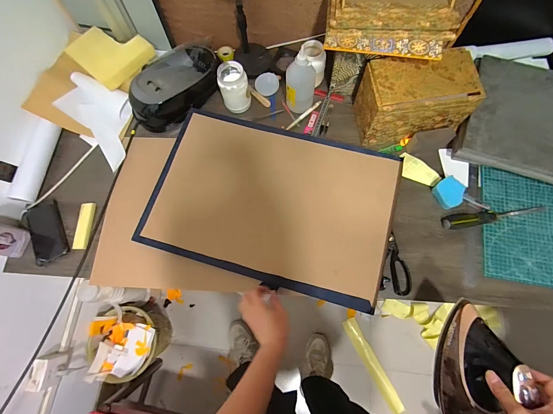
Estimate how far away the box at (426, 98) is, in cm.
70.4
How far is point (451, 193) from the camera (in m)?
0.682
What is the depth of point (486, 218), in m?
0.664
